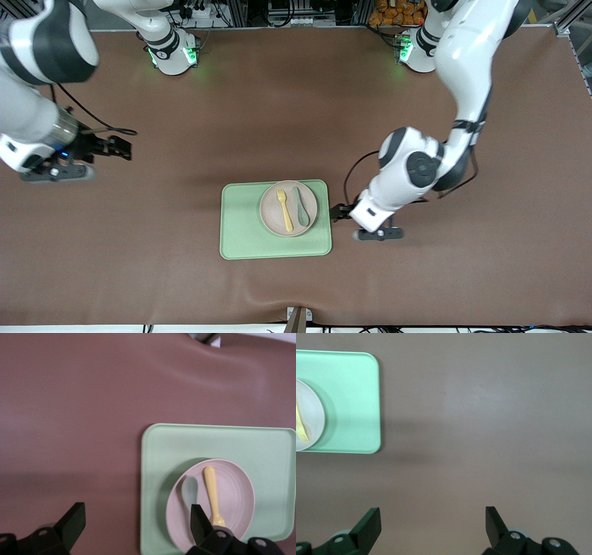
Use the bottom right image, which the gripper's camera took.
Operator: I'd like the distance from the camera to the spot at [372, 529]. In cm, please. A rough figure will do.
Robot: 13
Operator: what is distance of the tray at [351, 402] to the camera
In cm, please. A rough figure will do.
Robot: 48
Operator: Along the viewing direction, how far away is the plate at [312, 416] in cm? A rough figure will do.
Robot: 49
Operator: What's the range from the camera to the spot at [575, 505] in cm? A rough figure will do.
Robot: 54
